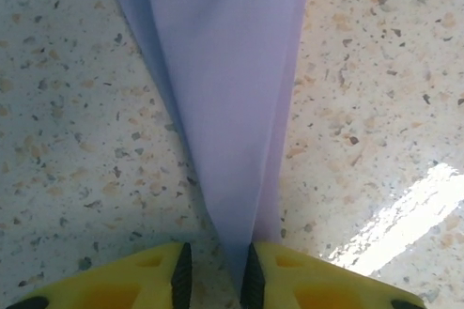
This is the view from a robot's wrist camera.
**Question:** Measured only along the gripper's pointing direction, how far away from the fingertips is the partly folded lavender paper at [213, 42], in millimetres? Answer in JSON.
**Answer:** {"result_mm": 28}

